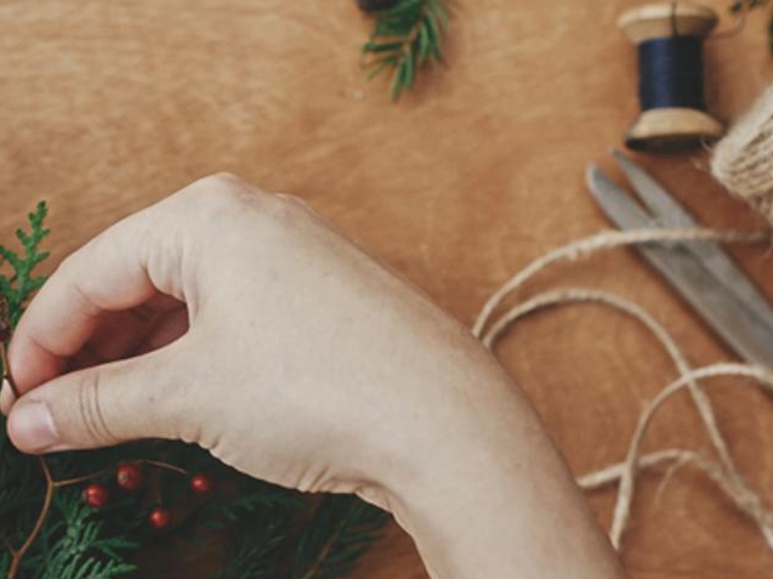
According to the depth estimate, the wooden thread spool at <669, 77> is 45.1 cm from the camera.
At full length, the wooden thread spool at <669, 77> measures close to 4.4 cm.
